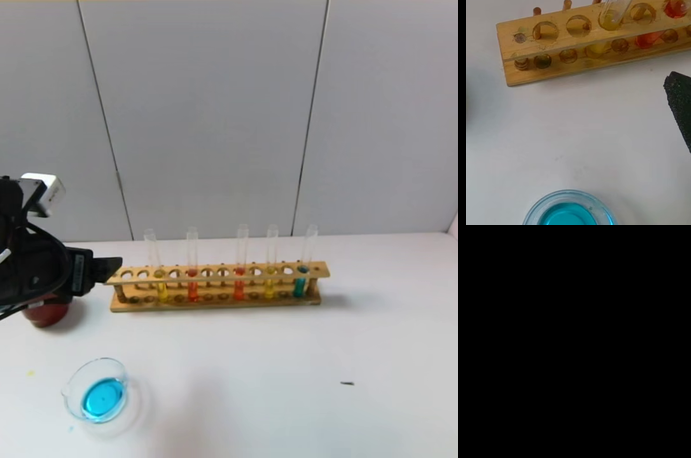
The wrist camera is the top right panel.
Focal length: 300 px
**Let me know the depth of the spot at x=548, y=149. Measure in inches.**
12.9 inches.

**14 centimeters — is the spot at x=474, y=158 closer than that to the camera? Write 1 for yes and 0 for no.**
0

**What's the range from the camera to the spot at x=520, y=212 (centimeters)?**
30.8 centimeters.

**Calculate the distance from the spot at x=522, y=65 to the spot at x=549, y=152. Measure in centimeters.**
10.0 centimeters.

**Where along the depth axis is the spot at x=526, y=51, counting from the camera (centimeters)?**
25.4 centimeters.

